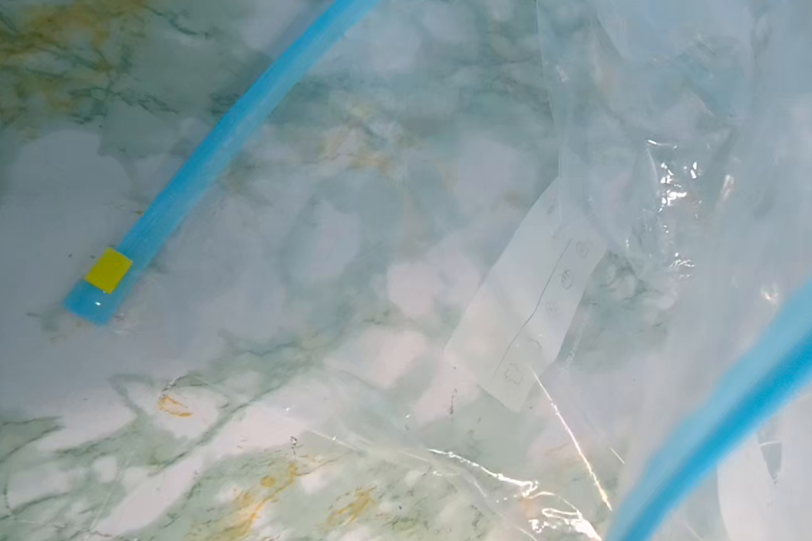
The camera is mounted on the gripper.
<question>From this photo, how wide is the white label at pixel (513, 328) in mm? Use a full sentence.</question>
<answer>The true width of the white label at pixel (513, 328) is 55 millimetres.</answer>
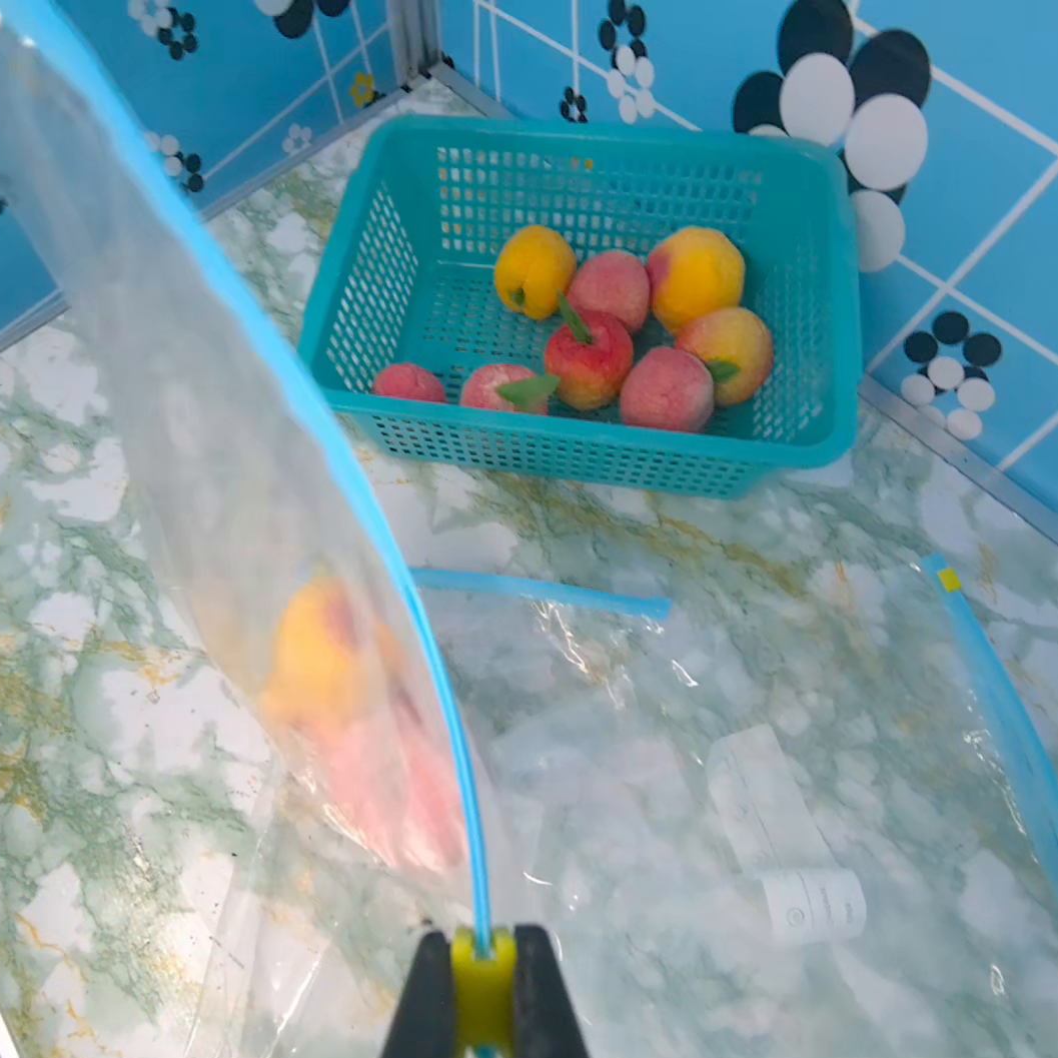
<question>From this photo, how wide is the yellow fruit at pixel (540, 260) in mm? Use a full sentence.</question>
<answer>The true width of the yellow fruit at pixel (540, 260) is 59 millimetres.</answer>
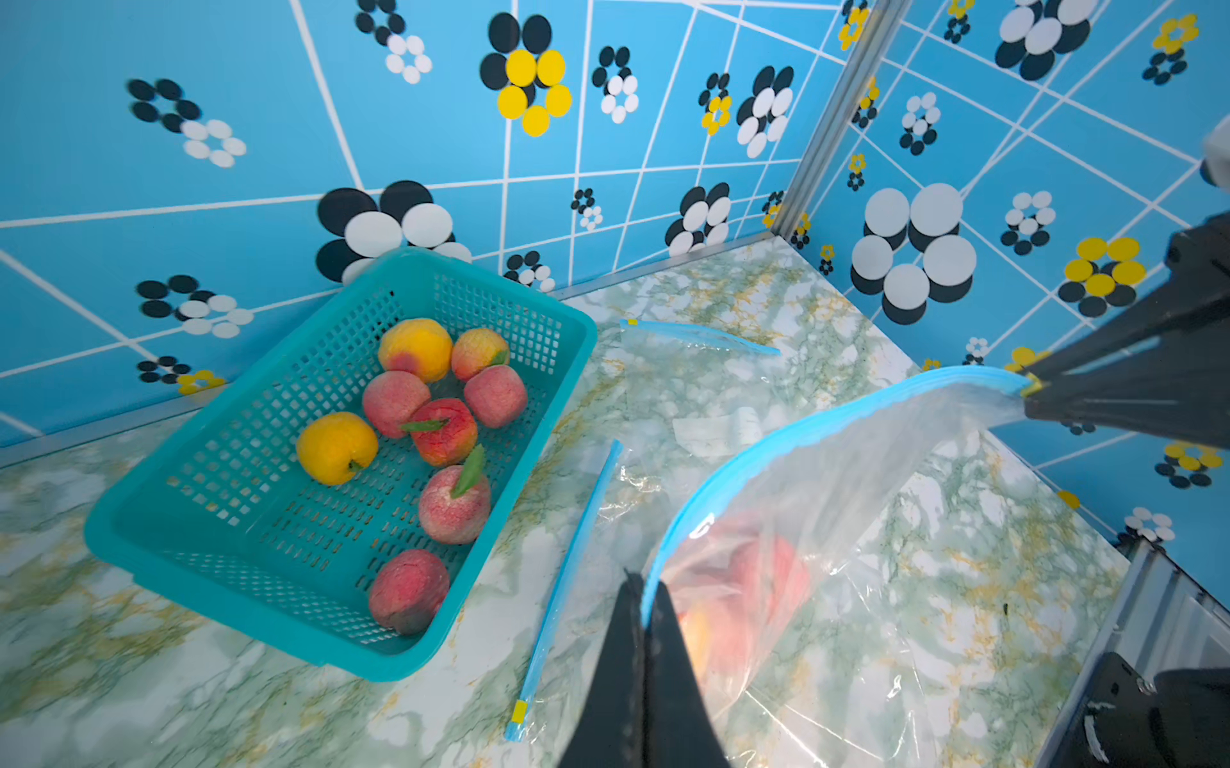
<question>From this photo, how wide is the teal basket in mm? Use a full sentence.</question>
<answer>The true width of the teal basket is 274 millimetres.</answer>
